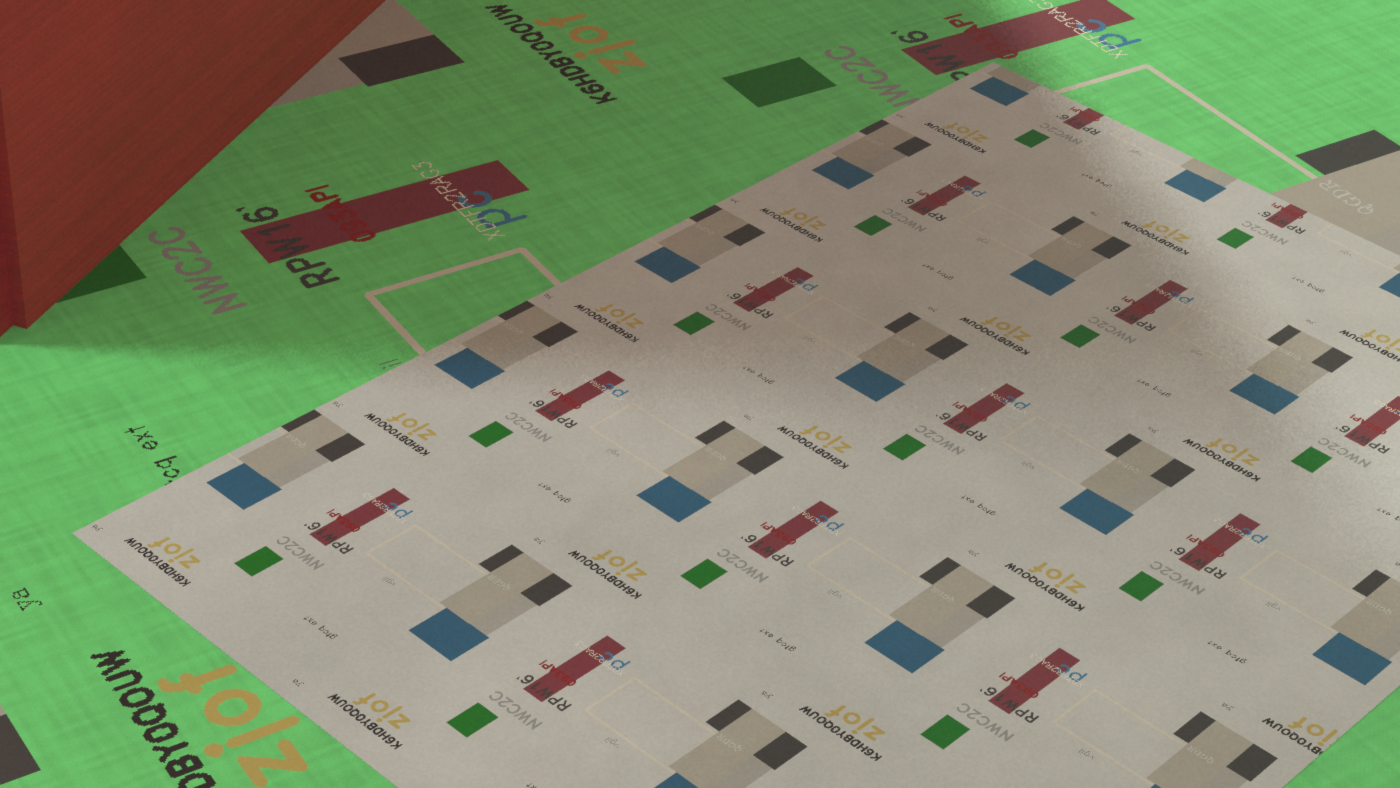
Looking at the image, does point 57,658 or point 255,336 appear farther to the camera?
point 255,336

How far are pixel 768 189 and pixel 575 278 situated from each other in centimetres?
6.3

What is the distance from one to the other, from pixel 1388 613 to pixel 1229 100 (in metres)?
0.208

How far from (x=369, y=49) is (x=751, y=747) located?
0.277 meters

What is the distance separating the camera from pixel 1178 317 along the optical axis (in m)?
0.622

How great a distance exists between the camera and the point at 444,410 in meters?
0.576

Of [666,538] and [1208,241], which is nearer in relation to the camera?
[666,538]

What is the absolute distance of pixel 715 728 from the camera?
1.642ft

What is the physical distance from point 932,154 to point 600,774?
0.240 meters

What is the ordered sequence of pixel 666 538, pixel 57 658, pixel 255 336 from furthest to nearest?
1. pixel 255 336
2. pixel 666 538
3. pixel 57 658

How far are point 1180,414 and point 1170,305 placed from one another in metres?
0.043

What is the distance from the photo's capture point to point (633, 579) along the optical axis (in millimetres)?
534

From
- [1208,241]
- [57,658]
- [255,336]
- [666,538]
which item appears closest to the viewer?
[57,658]

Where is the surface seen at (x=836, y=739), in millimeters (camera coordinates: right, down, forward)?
(26, 65, 500)

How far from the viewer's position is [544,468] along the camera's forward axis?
0.562 m

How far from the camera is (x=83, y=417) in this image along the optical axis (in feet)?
1.861

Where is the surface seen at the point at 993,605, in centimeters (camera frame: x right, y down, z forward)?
(5.9, 4.2, 53.4)

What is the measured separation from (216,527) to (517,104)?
18.4 cm

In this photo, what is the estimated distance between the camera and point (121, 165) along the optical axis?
2.011ft

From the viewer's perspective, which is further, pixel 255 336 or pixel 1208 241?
pixel 1208 241

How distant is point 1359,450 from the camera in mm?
583

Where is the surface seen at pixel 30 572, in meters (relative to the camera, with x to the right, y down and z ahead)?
(-0.132, 0.035, 0.526)

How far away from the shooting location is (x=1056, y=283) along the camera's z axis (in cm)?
63.1
